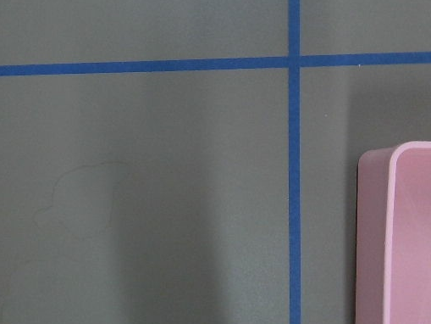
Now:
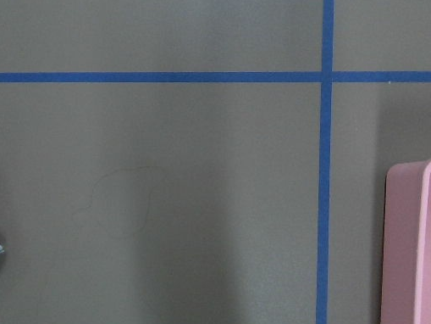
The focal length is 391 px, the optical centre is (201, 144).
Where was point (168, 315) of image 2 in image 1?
[137, 316]
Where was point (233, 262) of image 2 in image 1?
[202, 258]
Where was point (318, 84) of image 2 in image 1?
[285, 69]
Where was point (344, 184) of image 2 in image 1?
[314, 173]
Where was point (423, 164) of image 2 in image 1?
[391, 150]
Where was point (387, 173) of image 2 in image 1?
[358, 161]
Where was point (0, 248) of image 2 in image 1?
out of view
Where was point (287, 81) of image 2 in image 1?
[253, 67]
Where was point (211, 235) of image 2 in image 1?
[179, 231]
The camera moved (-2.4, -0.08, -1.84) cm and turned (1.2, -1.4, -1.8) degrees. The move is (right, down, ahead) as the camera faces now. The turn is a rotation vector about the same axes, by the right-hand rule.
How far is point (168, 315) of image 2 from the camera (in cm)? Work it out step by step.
Same point in image 1: (137, 316)
Lens distortion: small
Corrected for the turn = (137, 316) rotated by (-1.2, 1.4, 1.8) degrees = (141, 323)
Shift in x = 141 − 168 = -27 px
Pixels from centre = 141 − 201 = -60 px
Depth = (focal length × move right − pixels from centre × move ahead) / shift = (391 × (-2.4) − (-60) × (-1.84)) / (-27) = (-938.4 − 110.4) / (-27) = -1048.8 / (-27) = 38.8 cm
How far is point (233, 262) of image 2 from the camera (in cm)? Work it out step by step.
Same point in image 1: (202, 258)
Lens distortion: small
Corrected for the turn = (202, 258) rotated by (-1.2, 1.4, 1.8) degrees = (208, 267)
Shift in x = 208 − 233 = -25 px
Pixels from centre = 208 − 201 = 7 px
Depth = (focal length × move right − pixels from centre × move ahead) / shift = (391 × (-2.4) − 7 × (-1.84)) / (-25) = (-938.4 − (-12.88)) / (-25) = -925.52 / (-25) = 37.0 cm
